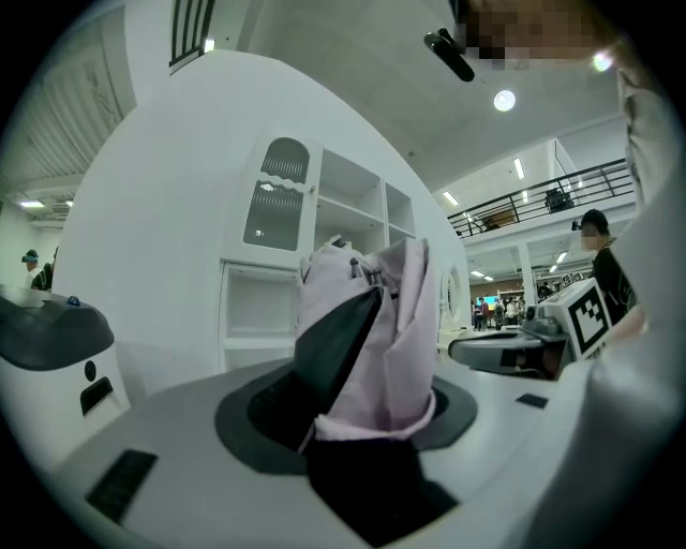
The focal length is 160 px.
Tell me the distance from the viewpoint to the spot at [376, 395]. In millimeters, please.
67 mm
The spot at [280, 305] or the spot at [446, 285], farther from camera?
The spot at [446, 285]
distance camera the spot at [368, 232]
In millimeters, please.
867 mm
